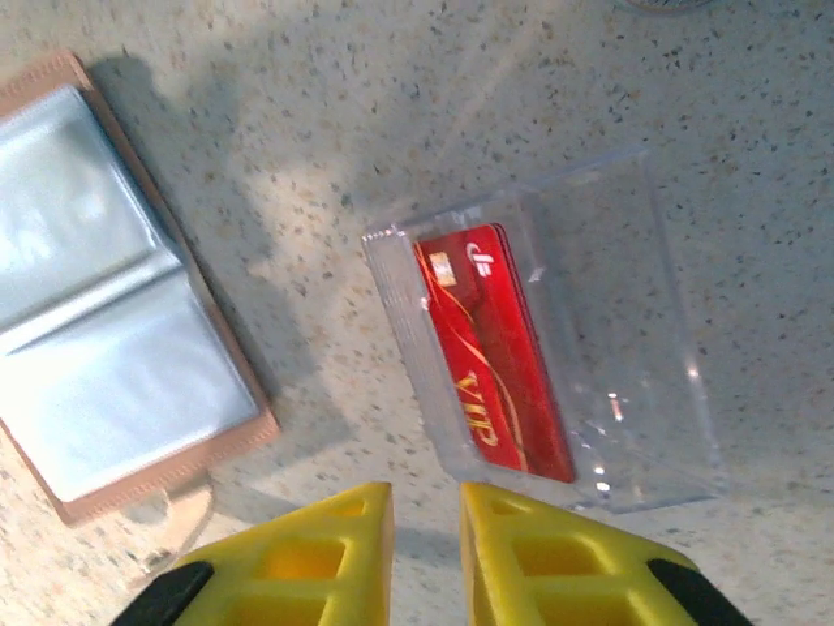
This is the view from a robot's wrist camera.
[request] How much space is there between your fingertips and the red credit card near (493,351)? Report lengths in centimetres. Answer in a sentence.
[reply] From the fingertips, the distance to the red credit card near (493,351) comes to 7.6 cm.
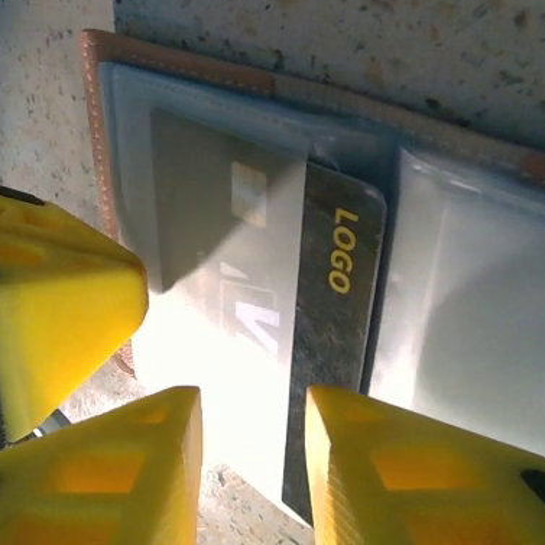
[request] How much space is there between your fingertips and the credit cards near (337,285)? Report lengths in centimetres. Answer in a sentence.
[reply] From the fingertips, the distance to the credit cards near (337,285) comes to 2.5 cm.
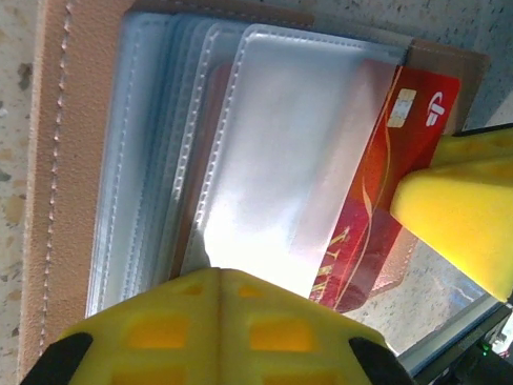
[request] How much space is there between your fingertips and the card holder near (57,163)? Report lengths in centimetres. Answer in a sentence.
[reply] From the fingertips, the distance to the card holder near (57,163) comes to 4.7 cm.
